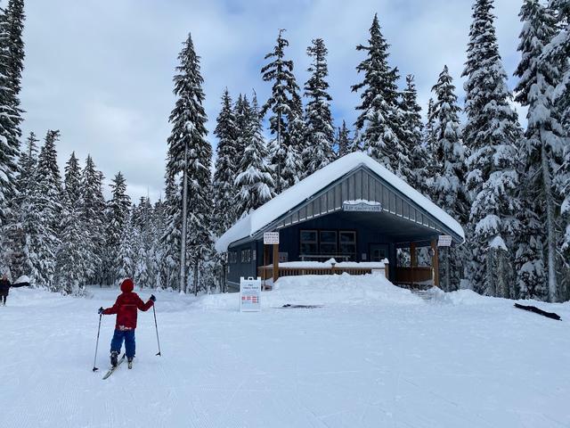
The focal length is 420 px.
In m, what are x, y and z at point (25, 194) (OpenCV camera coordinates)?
(-20.38, -1.50, 32.81)

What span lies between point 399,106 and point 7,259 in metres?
30.5

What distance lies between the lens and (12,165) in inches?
969

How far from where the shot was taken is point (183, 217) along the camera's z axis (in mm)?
30281

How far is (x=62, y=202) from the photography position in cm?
4569

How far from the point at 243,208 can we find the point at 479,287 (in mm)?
20111

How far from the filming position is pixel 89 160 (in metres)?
54.2

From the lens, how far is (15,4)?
92.3 feet

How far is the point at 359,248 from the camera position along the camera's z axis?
24.9m

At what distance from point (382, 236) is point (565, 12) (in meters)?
14.0

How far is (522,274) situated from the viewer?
2575cm

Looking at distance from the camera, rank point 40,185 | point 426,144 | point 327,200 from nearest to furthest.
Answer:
1. point 327,200
2. point 40,185
3. point 426,144

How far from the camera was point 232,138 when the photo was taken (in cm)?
3725

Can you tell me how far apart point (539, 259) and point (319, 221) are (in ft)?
45.8

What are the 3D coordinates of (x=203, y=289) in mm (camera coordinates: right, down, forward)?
(-10322, 9532, 52938)

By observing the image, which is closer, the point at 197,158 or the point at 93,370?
the point at 93,370

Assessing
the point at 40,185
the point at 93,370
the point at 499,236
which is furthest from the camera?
the point at 40,185

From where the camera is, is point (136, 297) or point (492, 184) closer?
point (136, 297)

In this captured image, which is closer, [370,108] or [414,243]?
[414,243]

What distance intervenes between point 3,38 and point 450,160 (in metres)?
28.6

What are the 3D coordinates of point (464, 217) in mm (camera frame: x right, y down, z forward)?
(13150, 228, 30625)

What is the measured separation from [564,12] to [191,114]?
23.3 meters

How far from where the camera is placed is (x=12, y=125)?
968 inches
